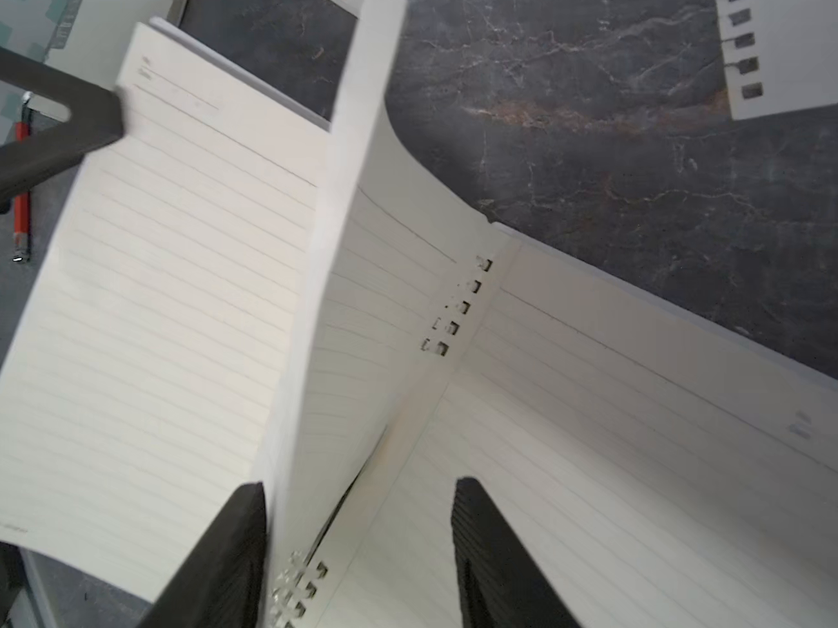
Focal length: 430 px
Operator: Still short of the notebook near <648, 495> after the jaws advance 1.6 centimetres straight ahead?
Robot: yep
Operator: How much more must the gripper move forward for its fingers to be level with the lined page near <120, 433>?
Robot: 7.4 centimetres
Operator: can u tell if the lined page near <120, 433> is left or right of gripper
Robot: left
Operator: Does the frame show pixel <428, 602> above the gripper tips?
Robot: nope
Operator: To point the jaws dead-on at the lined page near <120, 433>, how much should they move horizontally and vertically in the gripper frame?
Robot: 10.3 centimetres left; 5.2 centimetres down
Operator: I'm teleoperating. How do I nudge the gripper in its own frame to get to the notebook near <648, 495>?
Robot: 9.8 centimetres right; 4.1 centimetres down; 3.9 centimetres forward
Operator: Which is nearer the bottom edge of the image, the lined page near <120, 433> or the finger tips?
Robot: the finger tips
